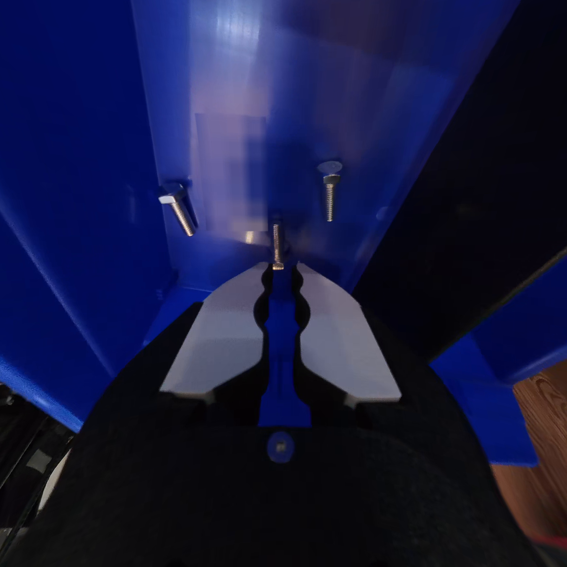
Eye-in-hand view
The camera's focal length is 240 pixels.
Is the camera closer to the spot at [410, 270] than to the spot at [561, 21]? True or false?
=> False
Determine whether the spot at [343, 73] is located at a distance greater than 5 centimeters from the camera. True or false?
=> True
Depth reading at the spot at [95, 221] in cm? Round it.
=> 9 centimeters
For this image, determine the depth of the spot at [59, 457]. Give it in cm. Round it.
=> 134 centimeters
